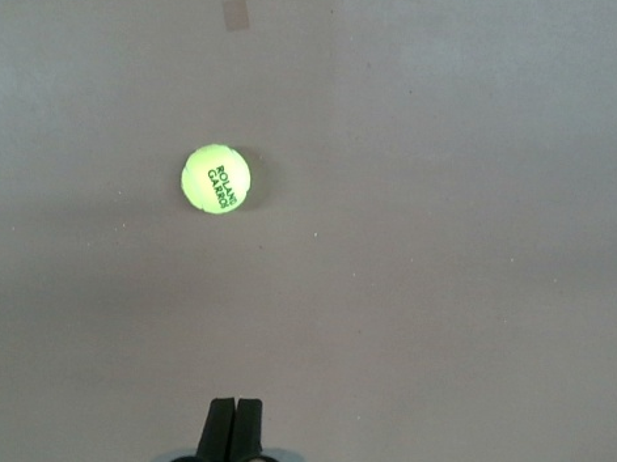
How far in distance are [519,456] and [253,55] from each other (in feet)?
1.854

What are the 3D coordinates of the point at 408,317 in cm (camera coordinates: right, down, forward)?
(11.2, 9.9, 58.6)

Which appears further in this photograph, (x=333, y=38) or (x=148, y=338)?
(x=148, y=338)

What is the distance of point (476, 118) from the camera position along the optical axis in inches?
21.10

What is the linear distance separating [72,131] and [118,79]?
76 millimetres

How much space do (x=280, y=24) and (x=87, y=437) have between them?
540 mm

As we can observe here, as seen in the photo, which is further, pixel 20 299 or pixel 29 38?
pixel 20 299

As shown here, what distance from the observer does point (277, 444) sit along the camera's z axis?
62.3 centimetres

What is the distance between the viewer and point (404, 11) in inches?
20.02

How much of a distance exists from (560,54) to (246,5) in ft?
1.034

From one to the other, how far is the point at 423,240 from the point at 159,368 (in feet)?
1.121

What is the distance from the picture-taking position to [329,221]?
1.826 feet

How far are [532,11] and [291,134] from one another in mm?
263

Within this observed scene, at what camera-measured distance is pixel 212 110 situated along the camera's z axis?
0.524 meters

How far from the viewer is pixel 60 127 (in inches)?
20.57

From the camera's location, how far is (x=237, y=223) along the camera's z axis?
0.554 metres

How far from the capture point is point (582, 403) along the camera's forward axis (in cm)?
62.0

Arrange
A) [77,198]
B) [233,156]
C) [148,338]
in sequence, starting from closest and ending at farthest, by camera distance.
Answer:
1. [233,156]
2. [77,198]
3. [148,338]

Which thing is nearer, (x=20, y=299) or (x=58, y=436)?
(x=20, y=299)

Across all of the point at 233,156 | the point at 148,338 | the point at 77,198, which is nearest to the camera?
the point at 233,156

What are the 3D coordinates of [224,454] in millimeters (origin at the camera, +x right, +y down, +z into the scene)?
(-22, 58, 128)

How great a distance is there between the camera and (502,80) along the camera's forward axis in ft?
1.732

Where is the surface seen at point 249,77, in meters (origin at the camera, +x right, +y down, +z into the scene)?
(-0.061, -0.157, 0.518)
